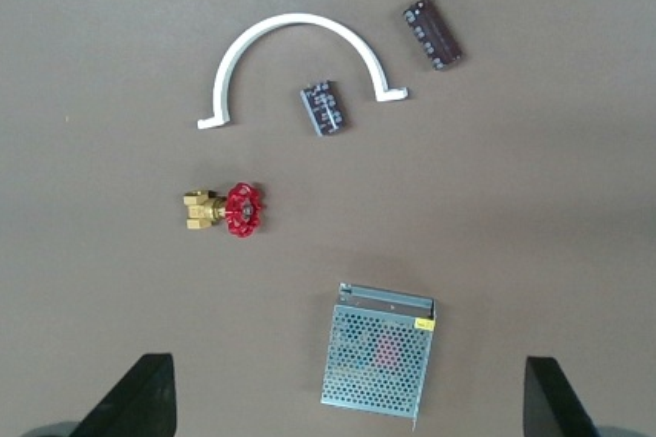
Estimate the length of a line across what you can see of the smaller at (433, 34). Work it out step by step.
True size ≈ 6.3 cm
Endpoints: (416, 4), (451, 65)
Size in the image = √((451 - 416)² + (65 - 4)²) = 70 px
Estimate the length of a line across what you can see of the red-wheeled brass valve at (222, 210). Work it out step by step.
True size ≈ 7.2 cm
Endpoints: (187, 210), (261, 210)
Size in the image = 261 - 187 = 74 px
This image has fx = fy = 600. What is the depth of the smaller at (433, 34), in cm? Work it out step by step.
Depth = focal length · true size / size in the image = 600 · 6.3 / 70 = 54.0 cm
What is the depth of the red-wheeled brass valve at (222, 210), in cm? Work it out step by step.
Depth = focal length · true size / size in the image = 600 · 7.2 / 74 = 58.4 cm
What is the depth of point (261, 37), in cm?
56.5
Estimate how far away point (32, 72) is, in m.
0.583
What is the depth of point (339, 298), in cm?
59.8
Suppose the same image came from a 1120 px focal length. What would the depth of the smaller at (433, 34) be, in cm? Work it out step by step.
Depth = focal length · true size / size in the image = 1120 · 6.3 / 70 = 100.8 cm
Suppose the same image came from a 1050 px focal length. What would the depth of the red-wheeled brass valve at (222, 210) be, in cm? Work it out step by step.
Depth = focal length · true size / size in the image = 1050 · 7.2 / 74 = 102.2 cm
